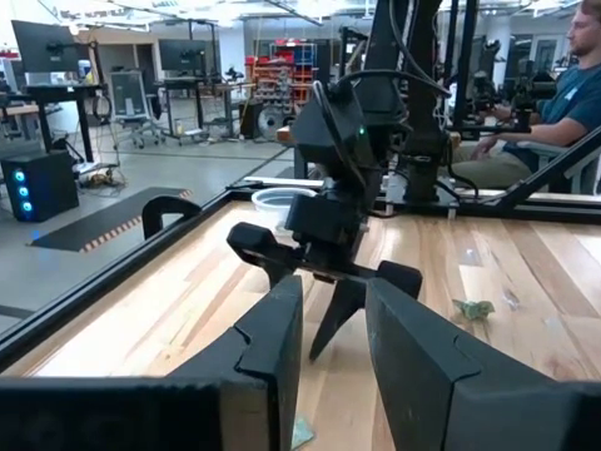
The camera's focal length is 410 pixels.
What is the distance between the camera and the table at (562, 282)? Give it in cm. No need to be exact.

about 49 cm

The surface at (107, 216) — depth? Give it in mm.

about 3162 mm

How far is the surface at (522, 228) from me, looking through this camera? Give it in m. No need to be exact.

about 0.65 m

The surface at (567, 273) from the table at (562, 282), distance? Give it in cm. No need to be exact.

about 3 cm

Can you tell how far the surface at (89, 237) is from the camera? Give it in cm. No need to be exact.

about 280 cm

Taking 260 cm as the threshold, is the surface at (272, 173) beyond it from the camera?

yes

